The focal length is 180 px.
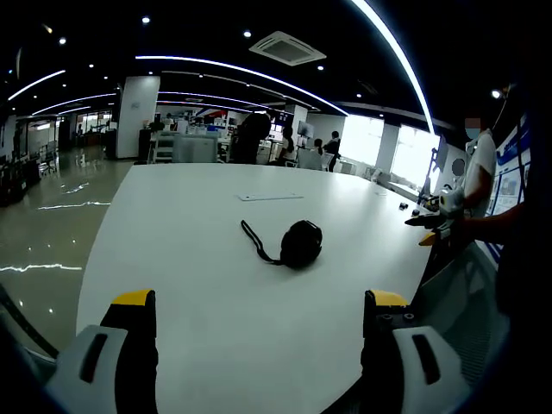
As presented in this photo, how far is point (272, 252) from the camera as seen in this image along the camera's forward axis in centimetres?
38.8

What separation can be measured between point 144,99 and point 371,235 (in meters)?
5.879

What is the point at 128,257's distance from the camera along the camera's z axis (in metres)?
0.264

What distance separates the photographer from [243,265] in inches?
13.10

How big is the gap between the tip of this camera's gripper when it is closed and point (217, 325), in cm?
14.9

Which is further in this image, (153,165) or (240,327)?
(153,165)

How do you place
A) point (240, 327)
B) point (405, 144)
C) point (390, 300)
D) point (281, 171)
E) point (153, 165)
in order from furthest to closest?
1. point (405, 144)
2. point (281, 171)
3. point (153, 165)
4. point (240, 327)
5. point (390, 300)

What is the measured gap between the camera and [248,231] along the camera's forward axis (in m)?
0.445

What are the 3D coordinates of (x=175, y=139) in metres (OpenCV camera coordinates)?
(-0.859, -0.672, 1.448)

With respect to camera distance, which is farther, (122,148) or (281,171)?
(122,148)

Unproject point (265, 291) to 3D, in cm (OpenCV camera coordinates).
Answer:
(-0.4, 13.3, 28.1)

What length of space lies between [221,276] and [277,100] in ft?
25.281

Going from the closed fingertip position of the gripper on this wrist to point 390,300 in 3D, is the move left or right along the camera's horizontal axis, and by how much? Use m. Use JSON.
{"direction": "right", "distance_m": 0.070}

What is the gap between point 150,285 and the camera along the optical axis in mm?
231

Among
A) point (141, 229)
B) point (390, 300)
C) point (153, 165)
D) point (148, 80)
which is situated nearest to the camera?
point (390, 300)

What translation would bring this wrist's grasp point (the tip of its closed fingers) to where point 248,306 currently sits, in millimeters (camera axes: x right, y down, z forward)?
(-32, 85, 132)

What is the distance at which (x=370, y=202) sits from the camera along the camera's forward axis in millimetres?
1011

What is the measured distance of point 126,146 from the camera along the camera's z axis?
12.144ft

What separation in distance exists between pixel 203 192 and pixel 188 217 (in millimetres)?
202

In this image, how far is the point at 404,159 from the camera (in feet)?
14.058

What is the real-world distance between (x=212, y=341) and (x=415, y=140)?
20.572 feet

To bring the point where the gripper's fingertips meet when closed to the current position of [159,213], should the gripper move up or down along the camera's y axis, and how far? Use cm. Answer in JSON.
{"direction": "up", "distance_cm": 5.3}

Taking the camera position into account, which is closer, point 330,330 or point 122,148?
point 330,330

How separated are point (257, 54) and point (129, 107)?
3.689 meters

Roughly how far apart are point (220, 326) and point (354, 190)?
126.8 cm

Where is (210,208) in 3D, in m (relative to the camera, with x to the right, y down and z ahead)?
(-0.170, -0.010, 0.528)

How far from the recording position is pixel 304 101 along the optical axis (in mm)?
6060
